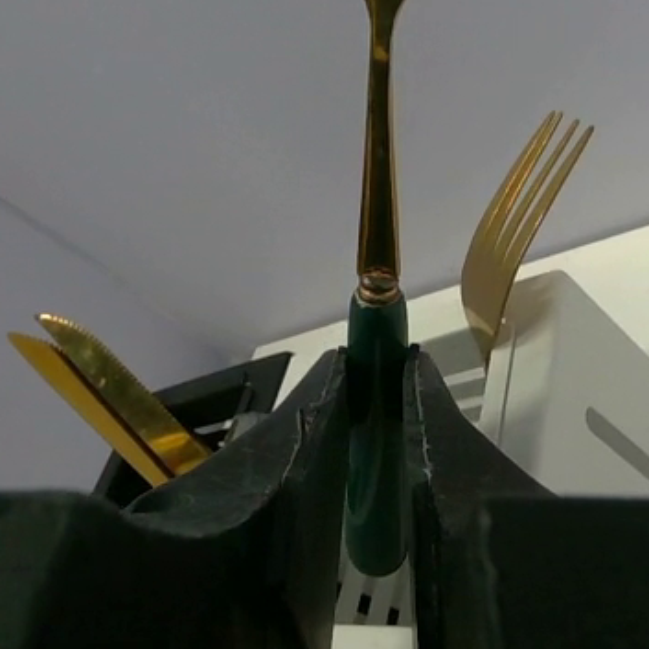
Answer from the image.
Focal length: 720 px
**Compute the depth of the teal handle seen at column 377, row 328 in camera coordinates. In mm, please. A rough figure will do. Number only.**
128

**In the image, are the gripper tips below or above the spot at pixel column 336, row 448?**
above

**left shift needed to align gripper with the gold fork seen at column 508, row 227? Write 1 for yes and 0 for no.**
0

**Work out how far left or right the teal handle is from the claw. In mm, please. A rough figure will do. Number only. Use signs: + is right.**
+1

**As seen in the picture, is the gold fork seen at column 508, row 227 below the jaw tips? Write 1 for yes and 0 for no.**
0

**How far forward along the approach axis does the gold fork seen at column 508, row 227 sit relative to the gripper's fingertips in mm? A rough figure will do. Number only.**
37

